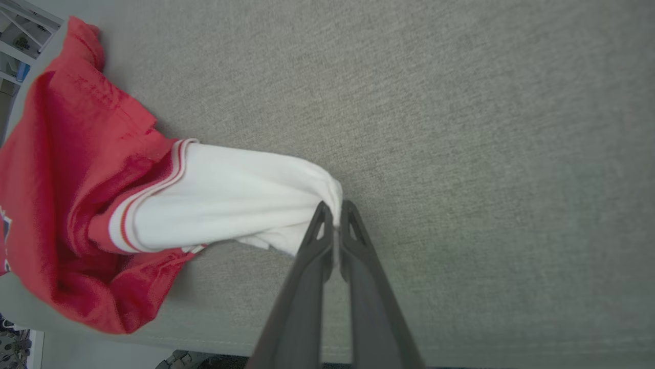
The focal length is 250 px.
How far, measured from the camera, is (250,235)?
0.137 meters

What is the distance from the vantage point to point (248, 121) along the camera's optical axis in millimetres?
147

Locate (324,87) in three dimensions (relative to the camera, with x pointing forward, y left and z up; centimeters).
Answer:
(12.9, 0.1, 4.9)

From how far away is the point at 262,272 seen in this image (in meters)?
0.142

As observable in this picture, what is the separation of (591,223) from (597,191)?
0.038 ft

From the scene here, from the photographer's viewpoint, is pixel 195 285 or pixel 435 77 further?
pixel 195 285

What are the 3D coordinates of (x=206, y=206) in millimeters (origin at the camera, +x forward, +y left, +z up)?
(137, 65, -13)

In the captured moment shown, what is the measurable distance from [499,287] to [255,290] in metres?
0.120

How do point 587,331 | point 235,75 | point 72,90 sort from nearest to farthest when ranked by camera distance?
point 587,331 < point 235,75 < point 72,90

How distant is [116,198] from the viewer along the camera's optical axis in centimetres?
15.3

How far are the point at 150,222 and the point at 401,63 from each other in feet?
0.519

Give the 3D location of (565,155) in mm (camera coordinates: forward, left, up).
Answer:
(88, -86, 10)

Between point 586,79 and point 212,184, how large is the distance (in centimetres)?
17.1

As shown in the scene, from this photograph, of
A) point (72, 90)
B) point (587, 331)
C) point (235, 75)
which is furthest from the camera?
point (72, 90)

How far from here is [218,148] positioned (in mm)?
148

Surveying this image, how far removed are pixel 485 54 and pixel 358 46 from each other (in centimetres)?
5.6

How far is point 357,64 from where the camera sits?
0.123m

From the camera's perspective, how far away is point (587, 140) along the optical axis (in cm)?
8.5

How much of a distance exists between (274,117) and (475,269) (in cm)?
12.1

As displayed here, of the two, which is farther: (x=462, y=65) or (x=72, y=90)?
(x=72, y=90)

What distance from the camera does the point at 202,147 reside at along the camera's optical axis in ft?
0.500

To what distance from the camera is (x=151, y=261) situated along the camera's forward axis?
0.504ft

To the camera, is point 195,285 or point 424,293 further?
point 195,285
